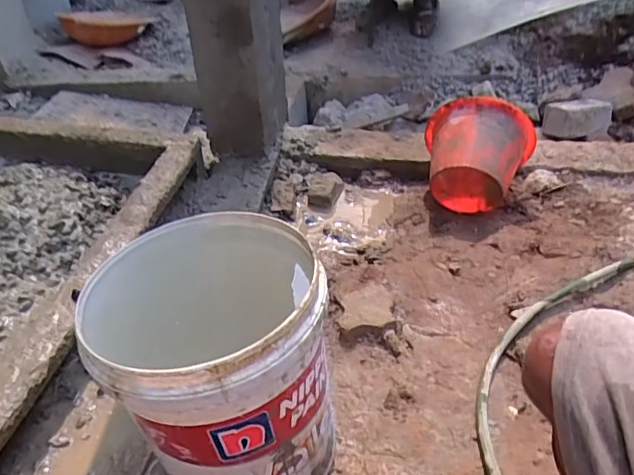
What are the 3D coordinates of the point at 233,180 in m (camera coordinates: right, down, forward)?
(-0.232, -0.158, 1.406)

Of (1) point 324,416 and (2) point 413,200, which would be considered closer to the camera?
(1) point 324,416

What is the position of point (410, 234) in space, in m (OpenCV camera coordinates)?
(0.239, -0.008, 1.305)

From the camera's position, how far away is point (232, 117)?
1430mm

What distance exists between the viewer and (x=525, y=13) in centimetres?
234.2

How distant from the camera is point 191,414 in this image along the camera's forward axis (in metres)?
0.548

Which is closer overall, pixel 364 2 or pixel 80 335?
pixel 80 335

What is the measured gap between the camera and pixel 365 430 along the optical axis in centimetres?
83.9

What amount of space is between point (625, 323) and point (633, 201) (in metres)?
1.087

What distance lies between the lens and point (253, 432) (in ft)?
1.980

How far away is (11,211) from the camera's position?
119.2 cm

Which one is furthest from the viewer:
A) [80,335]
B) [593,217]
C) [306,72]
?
[306,72]

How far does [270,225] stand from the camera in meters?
0.734

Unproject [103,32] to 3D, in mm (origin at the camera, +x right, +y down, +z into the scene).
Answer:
(-957, -919, 2271)

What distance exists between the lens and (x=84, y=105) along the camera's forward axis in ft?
6.380

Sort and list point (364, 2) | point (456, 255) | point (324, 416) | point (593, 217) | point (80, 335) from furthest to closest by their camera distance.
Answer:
point (364, 2), point (593, 217), point (456, 255), point (324, 416), point (80, 335)

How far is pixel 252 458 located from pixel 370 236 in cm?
76.9

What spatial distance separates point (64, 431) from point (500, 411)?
28.73 inches

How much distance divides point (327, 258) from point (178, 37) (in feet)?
5.558

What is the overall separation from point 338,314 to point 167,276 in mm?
417

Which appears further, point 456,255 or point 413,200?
point 413,200

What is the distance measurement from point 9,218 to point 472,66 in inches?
70.97

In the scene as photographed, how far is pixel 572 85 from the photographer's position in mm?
1976
